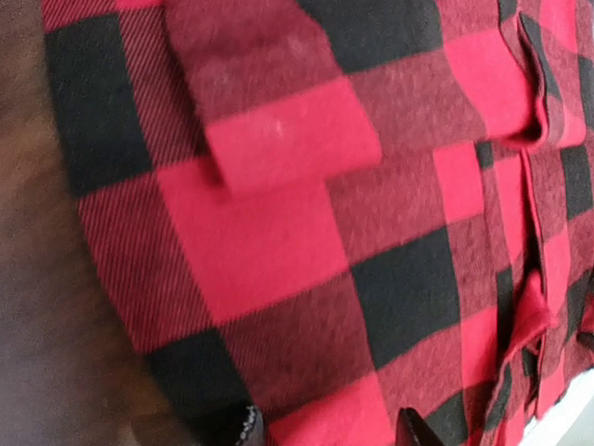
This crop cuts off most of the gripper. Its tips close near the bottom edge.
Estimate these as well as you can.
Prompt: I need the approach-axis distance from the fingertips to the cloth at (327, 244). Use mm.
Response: 21

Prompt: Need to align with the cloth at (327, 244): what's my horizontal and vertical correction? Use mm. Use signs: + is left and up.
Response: (1, 48)

